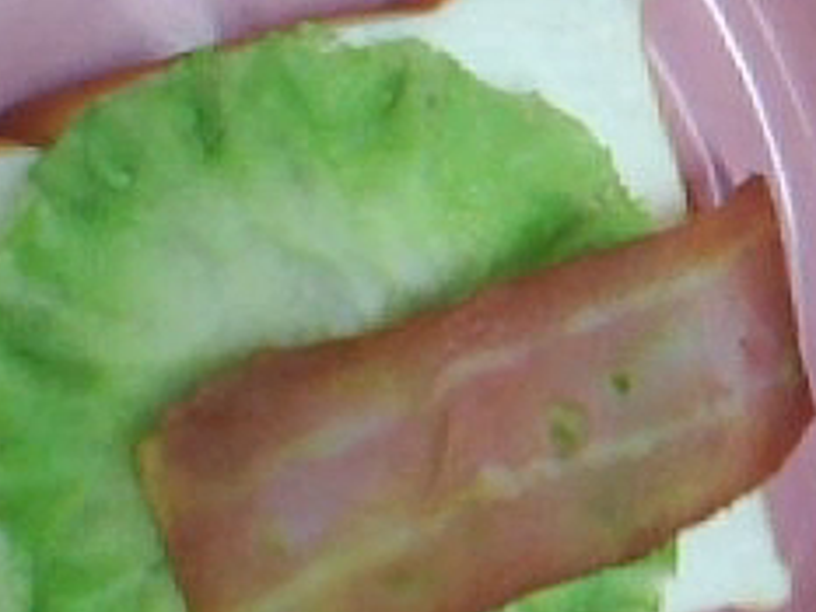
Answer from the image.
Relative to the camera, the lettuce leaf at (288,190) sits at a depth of 23.0 centimeters.
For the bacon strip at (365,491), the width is 4.1 centimeters.
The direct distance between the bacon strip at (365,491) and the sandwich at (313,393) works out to 1.5 centimeters.
